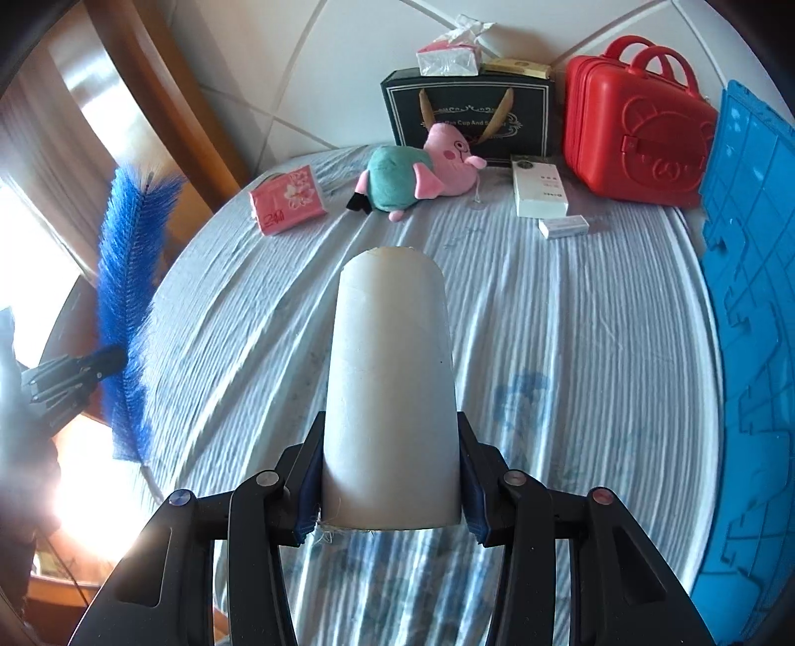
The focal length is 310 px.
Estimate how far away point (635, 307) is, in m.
0.291
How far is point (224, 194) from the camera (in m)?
0.718
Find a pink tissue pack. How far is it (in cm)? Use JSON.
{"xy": [288, 199], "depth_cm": 44.8}
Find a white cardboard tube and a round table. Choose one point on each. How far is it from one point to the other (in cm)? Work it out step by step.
White cardboard tube: at (393, 393), depth ≈ 9.0 cm
Round table: at (572, 348), depth ≈ 29.1 cm
Difference across the image ≈ 19.5 cm
Depth difference = 29.1 − 9.0 = 20.1 cm
Total distance = √(difference across the image² + depth difference²) = √(19.5² + 20.1²) = 28.0 cm
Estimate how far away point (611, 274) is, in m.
0.320
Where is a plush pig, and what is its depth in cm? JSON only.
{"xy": [418, 177], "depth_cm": 39.4}
